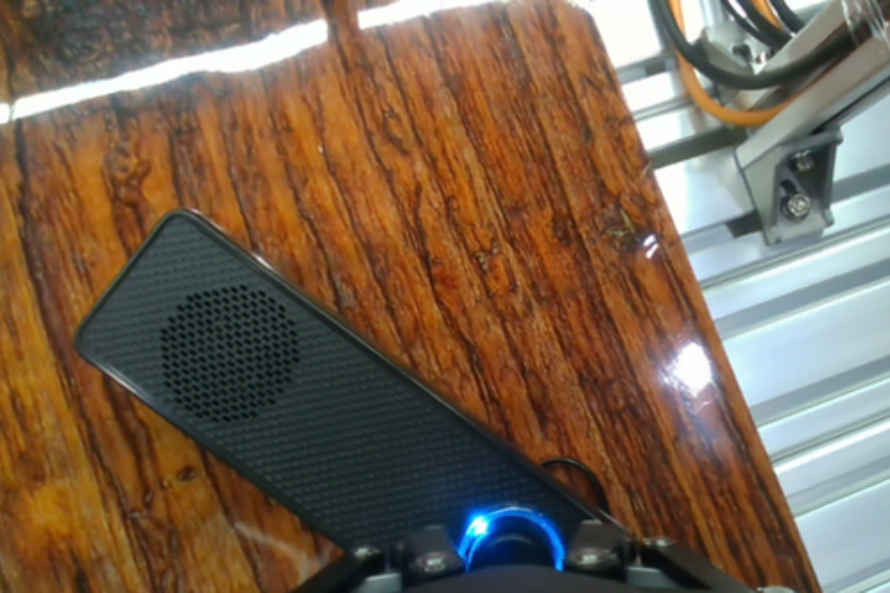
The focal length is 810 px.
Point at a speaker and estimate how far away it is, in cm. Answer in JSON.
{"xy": [233, 357], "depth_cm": 26.2}
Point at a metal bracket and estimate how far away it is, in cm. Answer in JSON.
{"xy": [787, 176], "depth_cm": 34.6}
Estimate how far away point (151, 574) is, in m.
0.306
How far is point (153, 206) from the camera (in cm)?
32.3
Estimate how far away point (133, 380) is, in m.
0.258
